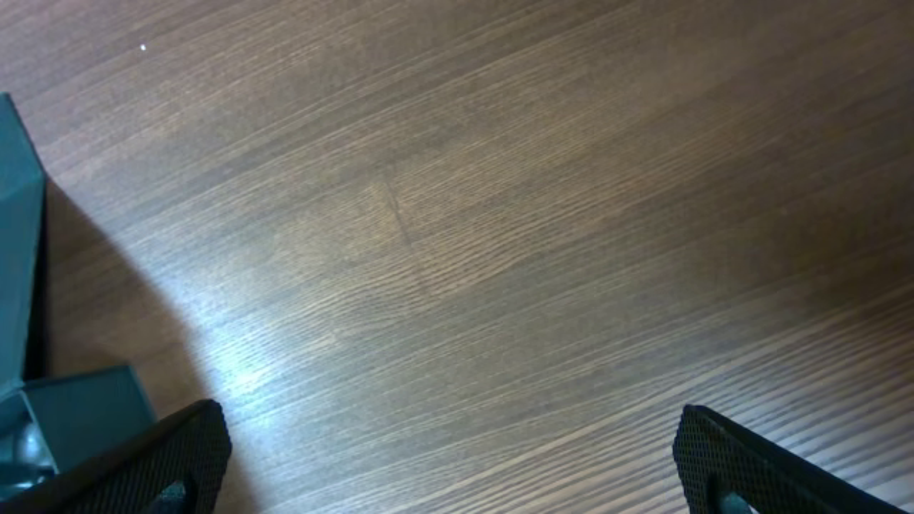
Operator: Tell me how much farther the gripper must advance to line up with the lid.
Robot: ~24.7 centimetres
Operator: How far must the arm move sideways so the gripper is aligned with the lid?
Robot: 32.1 centimetres to the left
